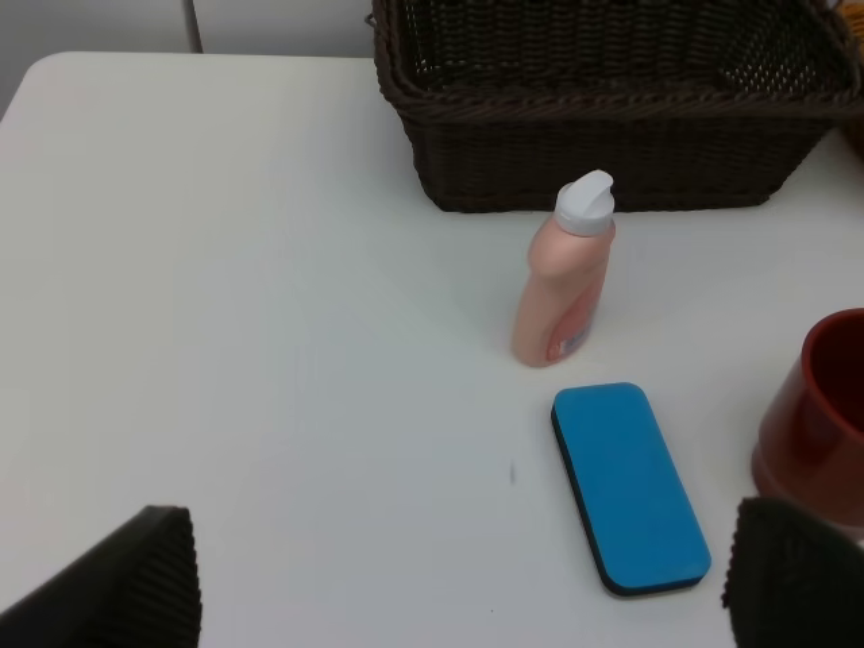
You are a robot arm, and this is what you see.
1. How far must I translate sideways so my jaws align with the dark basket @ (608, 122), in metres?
0.099 m right.
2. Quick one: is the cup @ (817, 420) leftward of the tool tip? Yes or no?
No.
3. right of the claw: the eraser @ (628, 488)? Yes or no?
Yes.
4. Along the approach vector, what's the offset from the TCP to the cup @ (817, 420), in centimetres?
21.7 cm.
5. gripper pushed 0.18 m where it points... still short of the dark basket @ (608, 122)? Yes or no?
Yes.
